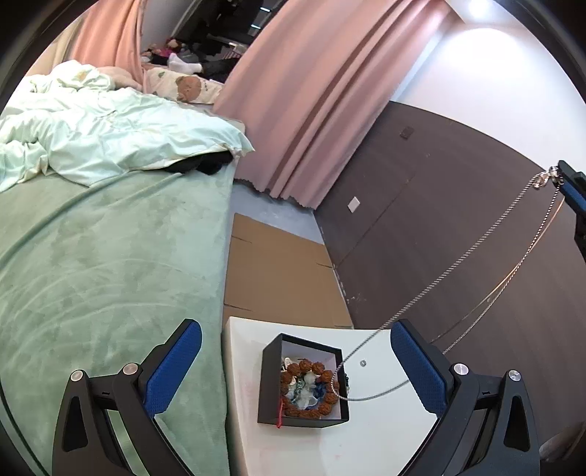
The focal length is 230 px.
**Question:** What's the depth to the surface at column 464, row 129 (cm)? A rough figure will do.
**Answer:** 75

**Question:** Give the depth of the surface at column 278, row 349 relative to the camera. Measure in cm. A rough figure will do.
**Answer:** 26

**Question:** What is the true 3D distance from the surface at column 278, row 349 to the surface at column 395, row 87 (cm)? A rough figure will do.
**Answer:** 179

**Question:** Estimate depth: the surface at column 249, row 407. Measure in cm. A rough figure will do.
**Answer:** 24

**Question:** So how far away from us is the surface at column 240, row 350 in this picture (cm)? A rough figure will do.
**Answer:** 29

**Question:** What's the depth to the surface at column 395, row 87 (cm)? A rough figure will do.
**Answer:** 119

